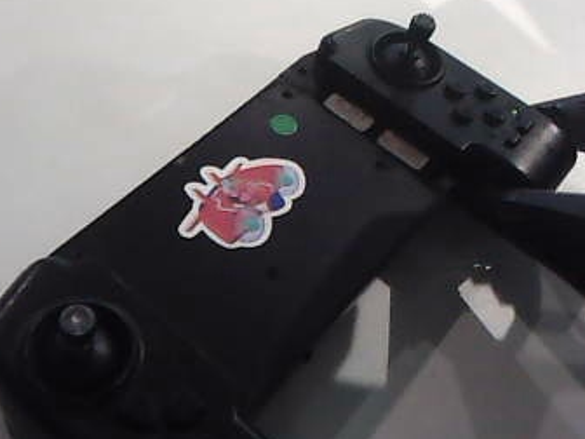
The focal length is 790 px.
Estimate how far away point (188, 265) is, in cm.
25.0
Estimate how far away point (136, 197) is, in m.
0.259
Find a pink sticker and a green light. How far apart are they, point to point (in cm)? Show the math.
Pink sticker: at (242, 202), depth ≈ 27.1 cm
Green light: at (284, 129), depth ≈ 29.4 cm
Difference across the image ≈ 3.1 cm
Depth difference = 29.4 - 27.1 = 2.3 cm
Total distance = √(difference across the image² + depth difference²) = √(3.1² + 2.3²) = 3.9 cm
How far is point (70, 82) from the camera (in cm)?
32.0
